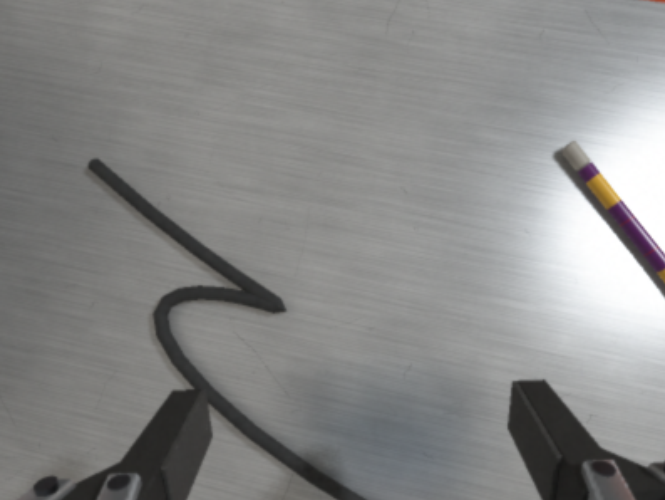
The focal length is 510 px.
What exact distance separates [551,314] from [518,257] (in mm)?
30

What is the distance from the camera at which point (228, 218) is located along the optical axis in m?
0.25

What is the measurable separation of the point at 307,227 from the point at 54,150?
137 mm

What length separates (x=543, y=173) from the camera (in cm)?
23.9

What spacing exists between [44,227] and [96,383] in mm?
83

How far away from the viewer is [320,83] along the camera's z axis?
262mm

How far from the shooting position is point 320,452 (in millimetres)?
226

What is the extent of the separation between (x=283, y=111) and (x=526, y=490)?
21.1 centimetres

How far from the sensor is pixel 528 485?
213mm

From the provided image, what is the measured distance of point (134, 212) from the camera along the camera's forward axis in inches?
10.25

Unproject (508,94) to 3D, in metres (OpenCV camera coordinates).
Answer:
(0.085, -0.074, 0.249)

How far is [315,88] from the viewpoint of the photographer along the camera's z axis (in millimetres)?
262

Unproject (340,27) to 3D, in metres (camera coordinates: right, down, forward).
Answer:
(0.005, -0.109, 0.266)

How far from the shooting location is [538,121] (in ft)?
0.80

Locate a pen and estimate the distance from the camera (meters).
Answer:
(657, 257), 0.219 meters
